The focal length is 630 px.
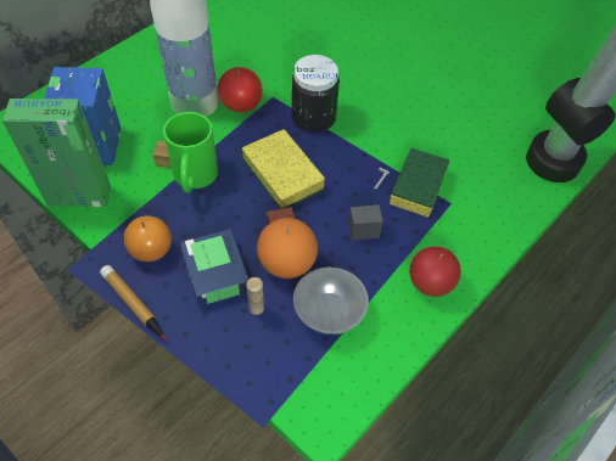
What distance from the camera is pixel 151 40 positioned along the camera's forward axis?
3.673 feet

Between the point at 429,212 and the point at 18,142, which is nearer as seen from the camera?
the point at 18,142

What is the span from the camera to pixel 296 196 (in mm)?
909

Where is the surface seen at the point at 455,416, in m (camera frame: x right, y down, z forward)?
(0.380, 0.478, 1.597)

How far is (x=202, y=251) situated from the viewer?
0.841m

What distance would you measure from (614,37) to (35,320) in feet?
5.021

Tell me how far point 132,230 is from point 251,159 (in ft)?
0.684

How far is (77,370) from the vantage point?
5.386 ft

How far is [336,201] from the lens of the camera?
93.1 centimetres

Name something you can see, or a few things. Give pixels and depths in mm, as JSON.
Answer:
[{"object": "bottle", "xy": [182, 26], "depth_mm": 874}, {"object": "box", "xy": [59, 151], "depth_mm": 817}, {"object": "block", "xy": [364, 223], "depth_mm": 861}, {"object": "mug", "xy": [192, 156], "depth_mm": 880}]

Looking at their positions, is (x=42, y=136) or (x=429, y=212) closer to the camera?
(x=42, y=136)

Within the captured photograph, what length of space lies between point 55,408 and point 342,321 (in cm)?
107.6

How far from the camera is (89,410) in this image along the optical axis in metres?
1.582

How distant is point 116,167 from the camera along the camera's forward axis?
0.956m

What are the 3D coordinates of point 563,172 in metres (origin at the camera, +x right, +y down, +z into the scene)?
(0.380, -0.087, 0.940)

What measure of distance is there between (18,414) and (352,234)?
1.138m

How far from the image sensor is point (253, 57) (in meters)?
1.103
